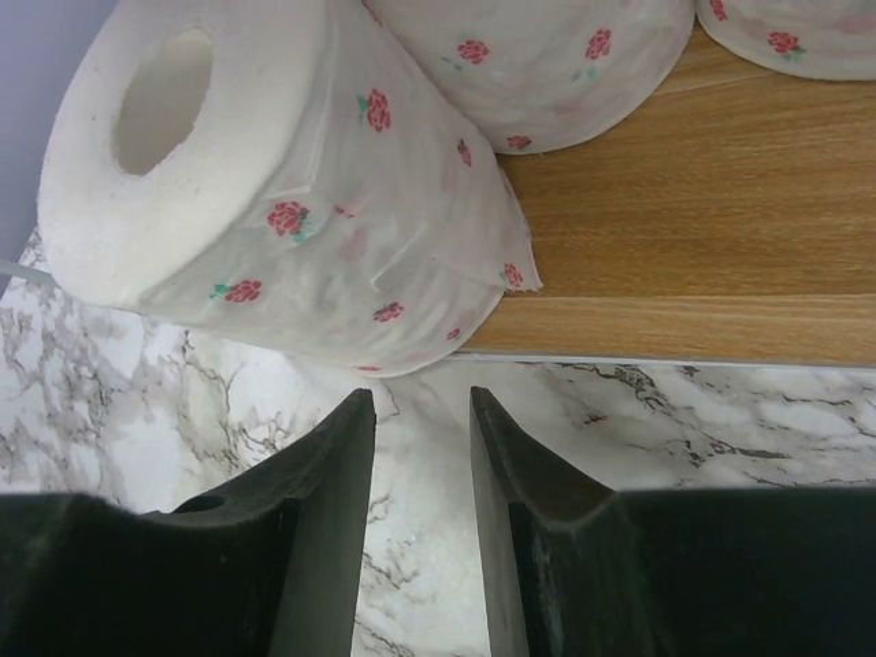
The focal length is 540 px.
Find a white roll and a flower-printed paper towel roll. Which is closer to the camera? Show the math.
White roll: pixel (823, 40), depth ≈ 15.4 cm
Flower-printed paper towel roll: pixel (263, 181), depth ≈ 11.0 cm
Depths: 11.0 < 15.4
Answer: flower-printed paper towel roll
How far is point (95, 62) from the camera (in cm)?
15.9
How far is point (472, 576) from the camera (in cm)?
20.1
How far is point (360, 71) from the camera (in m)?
0.121
